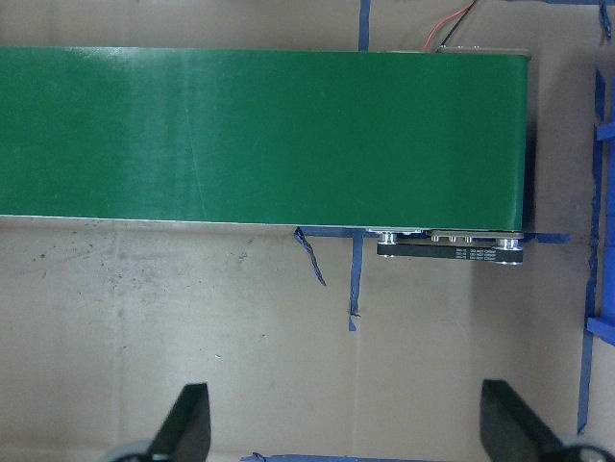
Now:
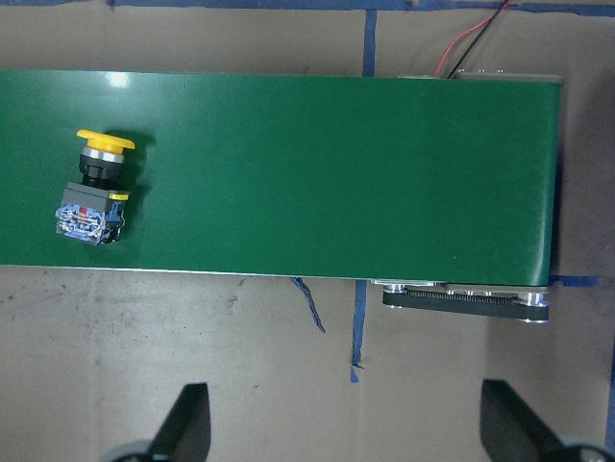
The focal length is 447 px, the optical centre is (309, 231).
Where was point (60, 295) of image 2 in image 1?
[87, 253]
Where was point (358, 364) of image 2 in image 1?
[356, 313]
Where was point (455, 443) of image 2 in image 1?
[443, 386]
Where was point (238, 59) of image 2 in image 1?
[248, 42]
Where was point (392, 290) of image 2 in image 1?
[385, 241]
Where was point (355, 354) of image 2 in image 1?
[352, 305]
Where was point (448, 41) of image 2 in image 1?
[433, 25]
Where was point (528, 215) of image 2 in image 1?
[502, 169]
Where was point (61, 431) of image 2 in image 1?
[85, 378]
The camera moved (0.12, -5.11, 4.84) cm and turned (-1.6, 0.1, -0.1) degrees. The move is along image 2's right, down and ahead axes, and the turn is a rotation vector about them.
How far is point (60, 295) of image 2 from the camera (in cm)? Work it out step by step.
In image 1: (87, 253)
Lens distortion: small
With the camera's turn undone = (87, 253) rotated by (1.6, -0.1, 0.1) degrees = (86, 240)
Disparity in y = 240 - 295 = -55 px
Pixels from centre = 240 - 231 = 9 px
Depth = (focal length * move down - pixels from centre * move ahead) / disparity = (447 * (-5.11) - 9 * 4.84) / (-55) = (-2284.17 - 43.56) / (-55) = -2327.73 / (-55) = 42.3 cm
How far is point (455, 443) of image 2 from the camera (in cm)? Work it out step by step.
In image 1: (443, 386)
Lens distortion: small
With the camera's turn undone = (443, 386) rotated by (1.6, -0.1, 0.1) degrees = (441, 372)
Disparity in y = 372 - 443 = -71 px
Pixels from centre = 372 - 231 = 141 px
Depth = (focal length * move down - pixels from centre * move ahead) / disparity = (447 * (-5.11) - 141 * 4.84) / (-71) = (-2284.17 - 682.44) / (-71) = -2966.61 / (-71) = 41.8 cm
